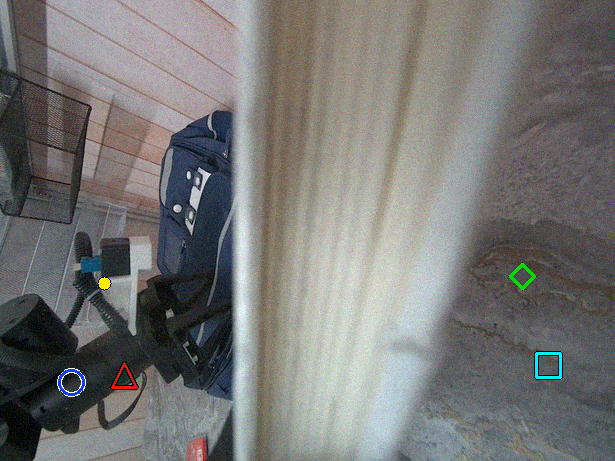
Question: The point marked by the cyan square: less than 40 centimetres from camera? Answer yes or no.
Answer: Yes

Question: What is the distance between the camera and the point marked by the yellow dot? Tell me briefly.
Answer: Roughly 23.4 centimetres from the viewpoint.

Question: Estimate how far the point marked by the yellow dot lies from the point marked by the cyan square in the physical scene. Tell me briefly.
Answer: roughly 33.7 centimetres

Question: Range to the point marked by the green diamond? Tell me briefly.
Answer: Maybe 16.7 centimetres.

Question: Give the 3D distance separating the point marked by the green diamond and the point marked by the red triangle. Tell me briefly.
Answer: About 34.5 centimetres apart.

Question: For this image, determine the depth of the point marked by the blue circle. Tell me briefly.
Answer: About 22.9 centimetres.

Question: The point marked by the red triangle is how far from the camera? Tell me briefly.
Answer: The depth is 25.1 centimetres.

